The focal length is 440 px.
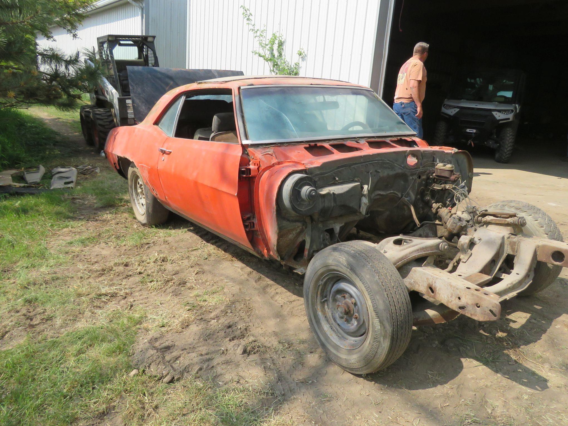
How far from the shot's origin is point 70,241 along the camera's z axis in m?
4.75

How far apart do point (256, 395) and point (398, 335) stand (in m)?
0.88

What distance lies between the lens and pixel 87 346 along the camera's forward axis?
117 inches

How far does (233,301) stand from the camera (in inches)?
142

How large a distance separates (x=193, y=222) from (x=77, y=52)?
15.9ft

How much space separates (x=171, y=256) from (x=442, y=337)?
265 cm

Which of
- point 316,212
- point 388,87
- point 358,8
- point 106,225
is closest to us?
point 316,212

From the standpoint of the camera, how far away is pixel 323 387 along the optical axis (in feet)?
8.68

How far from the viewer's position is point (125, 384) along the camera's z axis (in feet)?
8.61

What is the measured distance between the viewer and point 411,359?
114 inches

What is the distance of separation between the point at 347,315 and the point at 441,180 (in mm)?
1464

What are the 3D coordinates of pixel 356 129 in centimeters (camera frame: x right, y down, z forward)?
(63, -73, 388)

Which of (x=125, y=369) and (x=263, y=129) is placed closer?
(x=125, y=369)

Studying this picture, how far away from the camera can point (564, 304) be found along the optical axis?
3598 millimetres

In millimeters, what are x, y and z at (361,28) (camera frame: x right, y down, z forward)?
(1290, -3061, 7353)

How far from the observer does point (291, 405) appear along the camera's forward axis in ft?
8.15

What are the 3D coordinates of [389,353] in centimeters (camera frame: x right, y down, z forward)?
(59, 79, 246)

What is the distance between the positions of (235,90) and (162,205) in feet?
6.24

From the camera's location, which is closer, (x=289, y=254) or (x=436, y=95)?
(x=289, y=254)

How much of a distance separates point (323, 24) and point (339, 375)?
22.8 ft

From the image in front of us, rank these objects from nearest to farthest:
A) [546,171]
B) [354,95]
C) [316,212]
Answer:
[316,212] < [354,95] < [546,171]

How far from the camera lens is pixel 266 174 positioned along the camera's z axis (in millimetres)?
3108
